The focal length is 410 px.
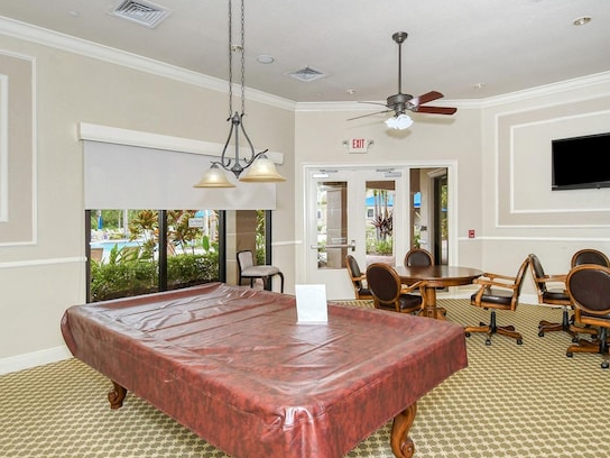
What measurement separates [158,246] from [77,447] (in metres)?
2.65

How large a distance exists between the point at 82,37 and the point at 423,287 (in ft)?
14.3

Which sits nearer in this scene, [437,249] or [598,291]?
[598,291]

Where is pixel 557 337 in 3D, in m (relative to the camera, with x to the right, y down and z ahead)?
(2.80, 1.20, 4.57)

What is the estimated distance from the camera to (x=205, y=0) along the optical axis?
3.39 meters

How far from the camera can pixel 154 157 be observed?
183 inches

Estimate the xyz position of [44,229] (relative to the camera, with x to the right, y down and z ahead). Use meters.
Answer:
(-2.48, 0.01, 3.85)

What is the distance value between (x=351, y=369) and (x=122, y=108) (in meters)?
3.98

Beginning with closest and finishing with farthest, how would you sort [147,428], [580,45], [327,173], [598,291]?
1. [147,428]
2. [598,291]
3. [580,45]
4. [327,173]

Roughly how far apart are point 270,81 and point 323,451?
4862 millimetres

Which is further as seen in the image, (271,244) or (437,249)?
(437,249)

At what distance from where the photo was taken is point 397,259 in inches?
261

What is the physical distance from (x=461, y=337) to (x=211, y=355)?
1295mm

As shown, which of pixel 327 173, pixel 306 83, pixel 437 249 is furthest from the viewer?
pixel 437 249

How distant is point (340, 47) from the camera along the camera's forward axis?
4346 millimetres

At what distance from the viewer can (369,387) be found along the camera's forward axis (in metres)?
1.48

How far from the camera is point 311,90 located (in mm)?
5716

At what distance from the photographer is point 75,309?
2.55 metres

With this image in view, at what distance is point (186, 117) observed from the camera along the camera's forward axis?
496 centimetres

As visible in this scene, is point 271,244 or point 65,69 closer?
point 65,69

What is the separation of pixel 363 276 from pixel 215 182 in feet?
8.28

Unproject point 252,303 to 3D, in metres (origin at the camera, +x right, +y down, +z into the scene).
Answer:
(-0.36, 0.52, 2.84)

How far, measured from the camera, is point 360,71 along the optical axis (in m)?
5.02
